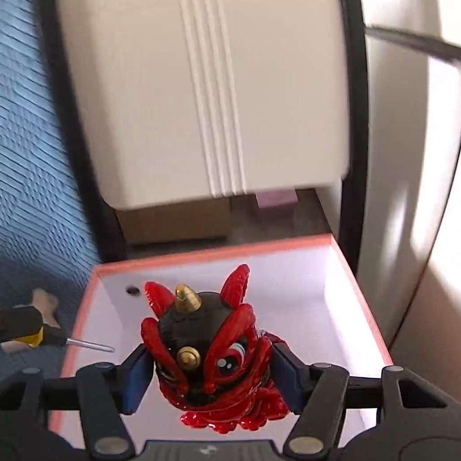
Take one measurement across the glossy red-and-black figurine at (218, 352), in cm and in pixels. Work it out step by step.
Real size ~ 4.5 cm
Opposite edges: (156, 364), (275, 342)
Size in pixels = sqrt((275 - 156)**2 + (364 - 342)**2) = 121 px
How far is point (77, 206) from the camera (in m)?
0.345
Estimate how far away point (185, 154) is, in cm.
32.7
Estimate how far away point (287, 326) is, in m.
0.399
